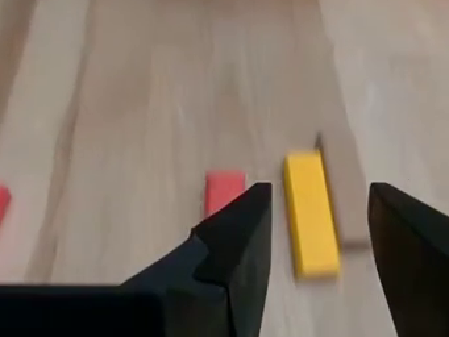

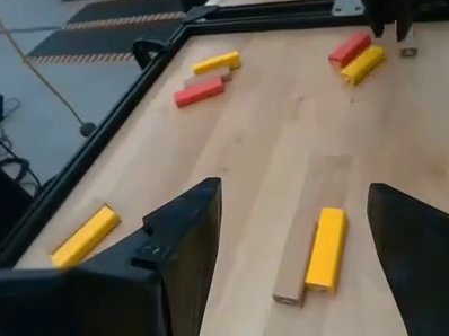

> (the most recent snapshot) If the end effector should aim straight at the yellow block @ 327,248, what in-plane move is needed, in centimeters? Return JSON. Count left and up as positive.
{"left_cm": -3.8, "up_cm": -14.6}
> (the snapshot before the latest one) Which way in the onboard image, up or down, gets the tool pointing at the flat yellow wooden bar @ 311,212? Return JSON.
{"estimate": "down"}
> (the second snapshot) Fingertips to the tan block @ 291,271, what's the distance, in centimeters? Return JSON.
{"estimate_cm": 22.6}
